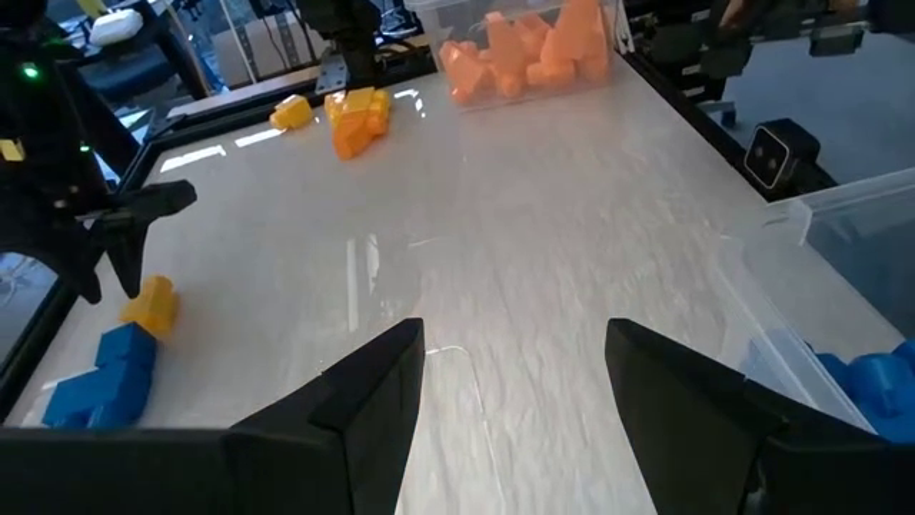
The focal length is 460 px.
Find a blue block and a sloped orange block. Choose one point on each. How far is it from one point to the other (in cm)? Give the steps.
Blue block: pixel (129, 344), depth ≈ 40.7 cm
Sloped orange block: pixel (150, 309), depth ≈ 43.9 cm
Gap in the image plane ≈ 2.7 cm
Depth gap = 43.9 − 40.7 = 3.2 cm
Straight-line distance = √(gap in the image plane² + depth gap²) = √(2.7² + 3.2²) = 4.2 cm
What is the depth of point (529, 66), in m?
0.58
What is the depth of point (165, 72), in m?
2.17
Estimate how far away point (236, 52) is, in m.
2.84
